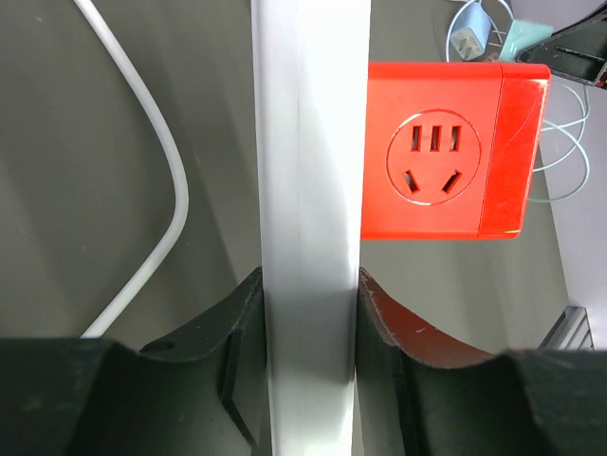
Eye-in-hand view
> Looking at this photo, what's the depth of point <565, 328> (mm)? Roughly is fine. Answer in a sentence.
Looking through the camera, point <565, 328> is about 587mm away.
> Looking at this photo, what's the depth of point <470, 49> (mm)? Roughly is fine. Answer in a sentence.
Looking through the camera, point <470, 49> is about 418mm away.
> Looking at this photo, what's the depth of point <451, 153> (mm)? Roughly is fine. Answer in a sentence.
Looking through the camera, point <451, 153> is about 120mm away.
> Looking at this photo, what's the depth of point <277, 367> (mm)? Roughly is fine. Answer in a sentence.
Looking through the camera, point <277, 367> is about 119mm away.
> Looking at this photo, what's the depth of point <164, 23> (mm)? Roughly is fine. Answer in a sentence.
Looking through the camera, point <164, 23> is about 214mm away.
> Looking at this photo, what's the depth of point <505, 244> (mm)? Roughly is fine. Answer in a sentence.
Looking through the camera, point <505, 244> is about 472mm away.
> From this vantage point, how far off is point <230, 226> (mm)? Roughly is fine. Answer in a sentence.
As far as I can tell, point <230, 226> is 233mm from the camera.
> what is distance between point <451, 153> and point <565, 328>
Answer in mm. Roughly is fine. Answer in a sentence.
The actual distance between point <451, 153> and point <565, 328> is close to 621mm.
